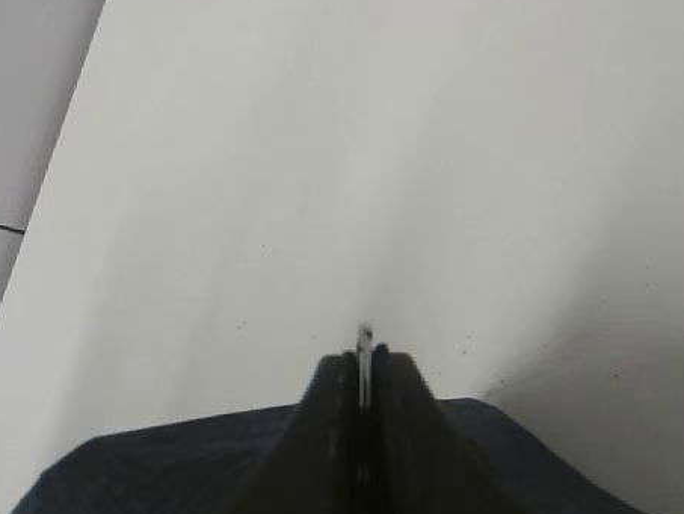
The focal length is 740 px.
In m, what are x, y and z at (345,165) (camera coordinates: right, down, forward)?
(0.002, -0.049, 0.395)

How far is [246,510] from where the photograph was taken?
0.248 feet

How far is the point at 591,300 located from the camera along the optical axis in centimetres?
26.7

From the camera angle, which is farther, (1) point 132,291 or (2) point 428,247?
(1) point 132,291

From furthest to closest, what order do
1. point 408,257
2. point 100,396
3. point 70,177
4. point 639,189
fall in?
1. point 70,177
2. point 100,396
3. point 408,257
4. point 639,189

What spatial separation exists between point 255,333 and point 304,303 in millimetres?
42

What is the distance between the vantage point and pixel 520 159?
1.010ft

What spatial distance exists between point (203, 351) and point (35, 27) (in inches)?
17.65

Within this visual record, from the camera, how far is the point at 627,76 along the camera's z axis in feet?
0.92

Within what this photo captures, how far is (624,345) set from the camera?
0.832ft

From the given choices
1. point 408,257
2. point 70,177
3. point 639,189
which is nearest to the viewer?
point 639,189

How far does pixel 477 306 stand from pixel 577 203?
0.06 meters

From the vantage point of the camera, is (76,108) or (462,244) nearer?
(462,244)

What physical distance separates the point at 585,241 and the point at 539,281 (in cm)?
2.4

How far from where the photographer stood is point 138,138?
60.4 centimetres

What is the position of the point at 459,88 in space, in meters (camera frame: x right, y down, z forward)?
(0.055, -0.079, 0.345)

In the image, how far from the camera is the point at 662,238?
253mm

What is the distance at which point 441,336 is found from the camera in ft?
1.04

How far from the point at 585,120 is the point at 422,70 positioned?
10.5 centimetres

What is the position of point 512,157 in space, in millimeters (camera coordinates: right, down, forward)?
(73, -42, 312)

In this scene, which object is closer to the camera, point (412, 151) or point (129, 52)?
point (412, 151)

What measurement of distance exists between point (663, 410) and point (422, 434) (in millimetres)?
179

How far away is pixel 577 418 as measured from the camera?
260 millimetres
